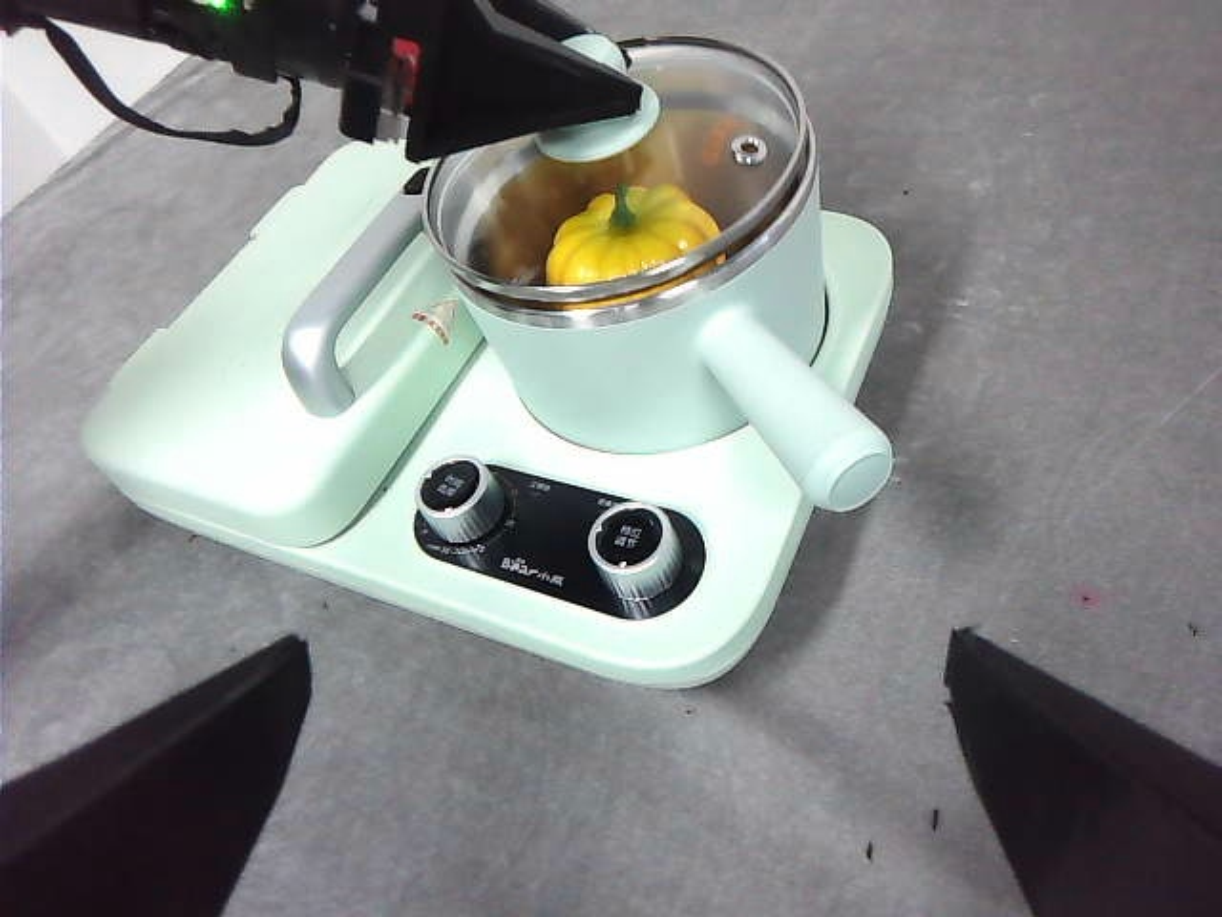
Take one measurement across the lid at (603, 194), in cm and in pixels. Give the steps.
Physical size ≈ 15.2 cm
Endpoints: (468, 282), (787, 76)
Size in pixels = sqrt((787 - 468)^2 + (282 - 76)^2) = 380 px
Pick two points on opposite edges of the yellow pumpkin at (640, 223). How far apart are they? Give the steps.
Physical size ≈ 6.9 cm
Endpoints: (548, 258), (693, 204)
Size in pixels = sqrt((693 - 548)^2 + (258 - 204)^2) = 155 px
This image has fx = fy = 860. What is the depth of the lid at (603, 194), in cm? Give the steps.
Distance = focal length * physical size / size in pixels = 860 * 15.2 / 380 = 34.4 cm
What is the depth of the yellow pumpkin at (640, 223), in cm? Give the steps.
Distance = focal length * physical size / size in pixels = 860 * 6.9 / 155 = 38.3 cm
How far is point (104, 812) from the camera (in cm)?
8.1
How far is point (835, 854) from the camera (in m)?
0.309
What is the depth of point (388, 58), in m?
0.289
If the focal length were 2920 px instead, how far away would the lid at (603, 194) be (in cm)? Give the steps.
Distance = focal length * physical size / size in pixels = 2920 * 15.2 / 380 = 116.8 cm
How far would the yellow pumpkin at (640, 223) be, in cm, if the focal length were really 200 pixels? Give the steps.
Distance = focal length * physical size / size in pixels = 200 * 6.9 / 155 = 8.9 cm
